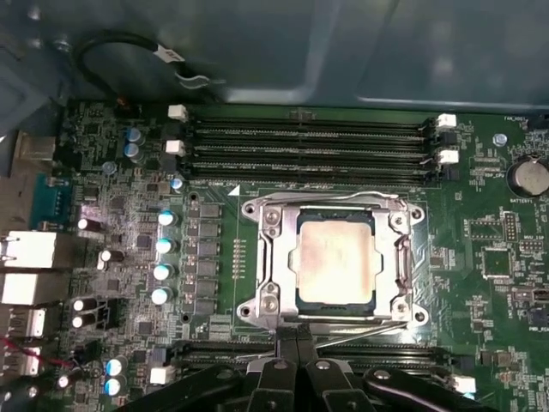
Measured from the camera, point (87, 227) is 17.7 cm away.
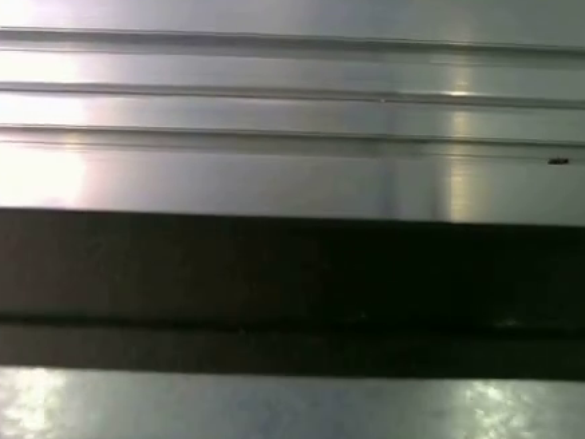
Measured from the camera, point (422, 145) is 22.5 cm away.
